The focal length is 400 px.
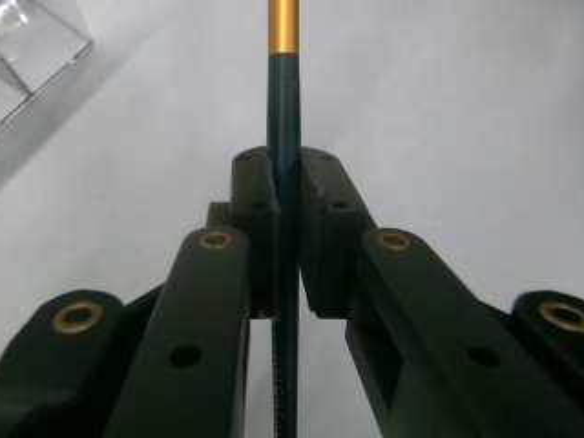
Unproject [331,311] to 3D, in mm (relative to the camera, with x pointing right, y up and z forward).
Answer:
(9, -21, 93)

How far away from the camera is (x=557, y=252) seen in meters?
0.181

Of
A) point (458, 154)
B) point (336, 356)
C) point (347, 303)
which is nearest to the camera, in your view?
point (347, 303)

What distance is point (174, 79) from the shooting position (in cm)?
19.0

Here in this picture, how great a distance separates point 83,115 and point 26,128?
26 millimetres

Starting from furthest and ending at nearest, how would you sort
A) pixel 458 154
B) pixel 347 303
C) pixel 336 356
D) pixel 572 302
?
pixel 458 154 > pixel 336 356 > pixel 347 303 > pixel 572 302

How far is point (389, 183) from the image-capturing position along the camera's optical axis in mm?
183

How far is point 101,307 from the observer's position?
63 millimetres

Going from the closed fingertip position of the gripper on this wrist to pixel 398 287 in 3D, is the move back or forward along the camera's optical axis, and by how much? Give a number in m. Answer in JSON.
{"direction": "back", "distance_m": 0.039}

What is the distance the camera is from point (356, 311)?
8.6cm

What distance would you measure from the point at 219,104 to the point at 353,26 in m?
0.085

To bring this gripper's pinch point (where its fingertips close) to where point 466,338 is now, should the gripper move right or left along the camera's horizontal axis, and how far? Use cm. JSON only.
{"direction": "right", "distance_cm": 2.9}

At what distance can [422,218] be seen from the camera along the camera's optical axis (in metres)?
0.179

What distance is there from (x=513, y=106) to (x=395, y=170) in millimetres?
73

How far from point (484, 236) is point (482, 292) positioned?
0.083 ft

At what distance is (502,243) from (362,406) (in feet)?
0.304

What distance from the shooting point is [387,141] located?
19.0cm

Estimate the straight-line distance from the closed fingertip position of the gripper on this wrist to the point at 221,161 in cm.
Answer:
7.8

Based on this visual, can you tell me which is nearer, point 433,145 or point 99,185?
point 99,185

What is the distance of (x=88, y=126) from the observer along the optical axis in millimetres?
176

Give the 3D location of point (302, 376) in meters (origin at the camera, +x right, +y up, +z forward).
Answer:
(0.004, -0.060, 0.152)

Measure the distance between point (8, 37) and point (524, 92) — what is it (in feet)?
0.849

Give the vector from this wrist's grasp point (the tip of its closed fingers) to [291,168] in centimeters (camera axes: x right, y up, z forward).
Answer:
(0.4, 0.9, -0.2)

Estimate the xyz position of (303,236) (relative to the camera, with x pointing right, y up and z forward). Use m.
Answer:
(0.003, -0.004, 0.100)

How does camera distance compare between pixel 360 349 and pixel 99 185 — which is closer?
pixel 360 349

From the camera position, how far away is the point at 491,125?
20.0 centimetres

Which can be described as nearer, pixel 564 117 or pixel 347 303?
pixel 347 303
